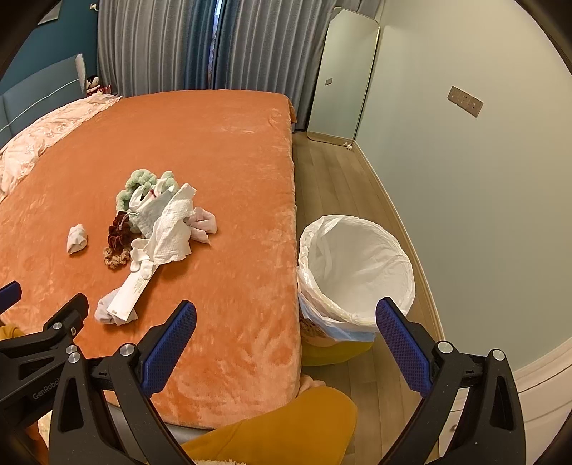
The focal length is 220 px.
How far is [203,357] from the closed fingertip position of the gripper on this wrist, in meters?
0.236

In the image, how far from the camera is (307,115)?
188.7cm

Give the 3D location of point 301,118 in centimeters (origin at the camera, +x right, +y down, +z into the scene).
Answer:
(13.7, -117.9, 191.1)

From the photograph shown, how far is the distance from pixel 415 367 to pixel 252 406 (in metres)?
0.280

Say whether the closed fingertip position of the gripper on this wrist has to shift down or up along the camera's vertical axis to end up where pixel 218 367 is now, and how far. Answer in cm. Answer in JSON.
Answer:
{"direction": "down", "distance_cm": 14.7}

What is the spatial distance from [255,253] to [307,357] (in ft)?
1.164

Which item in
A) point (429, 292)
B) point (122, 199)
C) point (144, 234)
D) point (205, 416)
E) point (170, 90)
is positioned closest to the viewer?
point (205, 416)

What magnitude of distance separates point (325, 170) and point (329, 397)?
5.177 ft

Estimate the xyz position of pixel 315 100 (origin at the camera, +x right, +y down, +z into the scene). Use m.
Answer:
(0.267, -1.311, 1.769)

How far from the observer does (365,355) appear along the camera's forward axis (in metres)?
0.782

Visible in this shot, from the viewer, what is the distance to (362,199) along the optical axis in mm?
1467

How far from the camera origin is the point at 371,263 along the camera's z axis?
1.723 ft

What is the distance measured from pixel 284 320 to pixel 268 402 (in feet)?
0.454

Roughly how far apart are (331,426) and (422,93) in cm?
158.9

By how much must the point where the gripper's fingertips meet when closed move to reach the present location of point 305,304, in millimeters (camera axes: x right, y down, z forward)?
(30, 76, 249)

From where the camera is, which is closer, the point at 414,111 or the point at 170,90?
the point at 414,111

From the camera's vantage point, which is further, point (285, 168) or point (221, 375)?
point (285, 168)

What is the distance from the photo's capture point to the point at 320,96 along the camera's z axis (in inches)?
68.41

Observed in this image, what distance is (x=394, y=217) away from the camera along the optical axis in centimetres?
133.1

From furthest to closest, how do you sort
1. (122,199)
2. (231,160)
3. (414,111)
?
1. (414,111)
2. (231,160)
3. (122,199)

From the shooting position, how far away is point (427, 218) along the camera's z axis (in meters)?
1.027

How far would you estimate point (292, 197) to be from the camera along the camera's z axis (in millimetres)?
581

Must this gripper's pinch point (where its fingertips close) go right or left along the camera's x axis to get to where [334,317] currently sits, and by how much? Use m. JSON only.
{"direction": "right", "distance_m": 0.073}

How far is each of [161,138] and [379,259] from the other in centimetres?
85.9

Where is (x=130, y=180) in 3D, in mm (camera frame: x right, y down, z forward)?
(-370, -142, 415)

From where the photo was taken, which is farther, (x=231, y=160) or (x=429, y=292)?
(x=429, y=292)

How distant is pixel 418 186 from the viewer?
110.8cm
